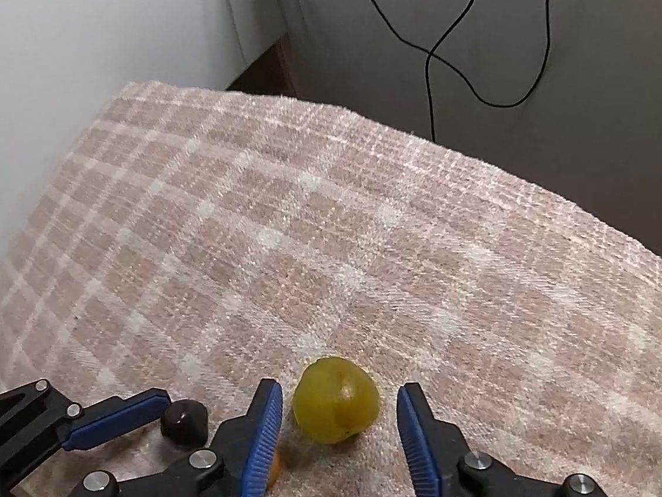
Could you tell me whether the yellow-green fruit would fit into a gap 0.02 m wide? Reply YES or NO. NO
Farther one, the cloth or the yellow-green fruit? Tell me briefly. The cloth is farther.
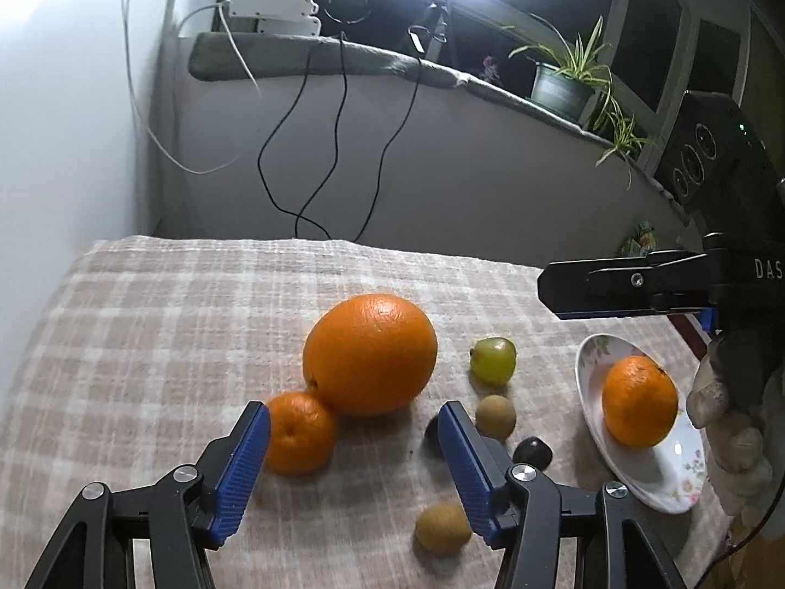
Could you tell me whether the large orange at (x=371, y=353) would fit into a gap 0.03 m wide? Reply YES or NO. NO
Farther one, the green grape or the dark fruit at (x=532, y=452)? Tell me briefly. The green grape is farther.
